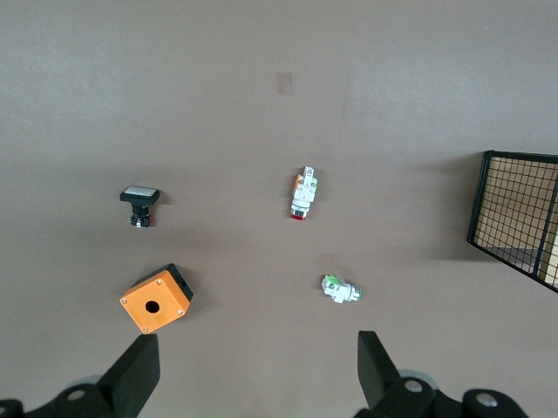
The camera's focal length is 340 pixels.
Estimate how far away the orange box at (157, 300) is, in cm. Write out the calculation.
Physical span ≈ 8.1 cm
Opposite edges: (143, 278), (171, 321)
Span in pixels = sqrt((171 - 143)^2 + (321 - 278)^2) = 51 px
Depth = focal length * physical span / span in pixels = 340 * 8.1 / 51 = 54.0 cm
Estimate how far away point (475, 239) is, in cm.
56.0
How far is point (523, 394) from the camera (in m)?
0.657
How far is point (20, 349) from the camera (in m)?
0.602
